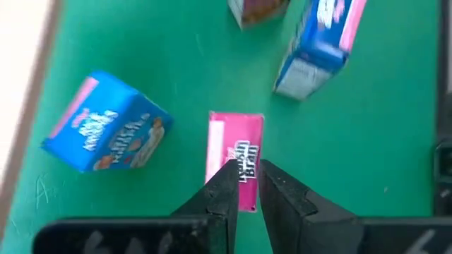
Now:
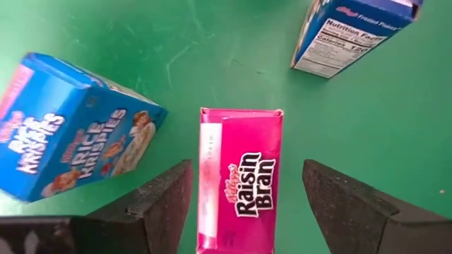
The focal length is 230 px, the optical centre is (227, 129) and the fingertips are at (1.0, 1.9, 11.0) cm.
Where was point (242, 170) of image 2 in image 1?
[236, 151]
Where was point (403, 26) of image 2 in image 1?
[339, 68]
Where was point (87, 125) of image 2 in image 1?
[126, 122]
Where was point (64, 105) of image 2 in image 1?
[119, 105]
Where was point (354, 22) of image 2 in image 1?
[311, 63]
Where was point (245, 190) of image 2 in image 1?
[238, 164]
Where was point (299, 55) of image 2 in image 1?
[278, 82]
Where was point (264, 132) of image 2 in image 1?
[251, 129]
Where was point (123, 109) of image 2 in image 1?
[148, 113]
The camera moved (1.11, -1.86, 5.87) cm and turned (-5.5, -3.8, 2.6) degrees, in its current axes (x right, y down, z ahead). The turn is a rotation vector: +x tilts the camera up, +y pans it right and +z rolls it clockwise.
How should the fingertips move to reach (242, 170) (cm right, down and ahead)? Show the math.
Same point in image 1: (236, 151)
Lens distortion: small
Without the rotation = (236, 151) rotated by (5.5, 3.8, -2.6) degrees = (252, 128)
Parallax in y = 128 - 170 = -42 px
Pixels from centre = 128 - 129 = -1 px
Depth = (focal length * move down - pixels from centre * move ahead) / parallax = (230 * (-1.86) - (-1) * 5.87) / (-42) = (-427.8 - (-5.87)) / (-42) = -421.93 / (-42) = 10.0 cm
Right of the camera = (x - centre x) * depth / focal length = (242 - 227) * 10.0 / 230 = 0.7 cm
Down from the camera = (y - centre y) * depth / focal length = (170 - 129) * 10.0 / 230 = 1.8 cm
From the fingertips = (right, down, depth) - fingertips = (0.7, 1.8, 10.0) - (1.0, 1.9, 11.0) = (-0.3, -0.1, -1.0) cm
Between the fingers? yes
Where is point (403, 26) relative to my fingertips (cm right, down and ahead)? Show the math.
Same point in image 1: (339, 68)
Lens distortion: small
Without the rotation = (339, 68) rotated by (5.5, 3.8, -2.6) degrees = (359, 35)
Parallax in x = 359 - 403 = -44 px
Pixels from centre = 359 - 227 = 132 px
Depth = (focal length * move right - pixels from centre * move ahead) / parallax = (230 * 1.11 - 132 * 5.87) / (-44) = (255.3 - 774.84) / (-44) = -519.54 / (-44) = 11.8 cm
Right of the camera ≈ 9.2 cm
Down from the camera ≈ -5.4 cm
From the fingertips = (right, down, depth) - fingertips = (9.2, -5.4, 11.8) - (1.0, 1.9, 11.0) = (8.2, -7.3, 0.8) cm
Between the fingers? no
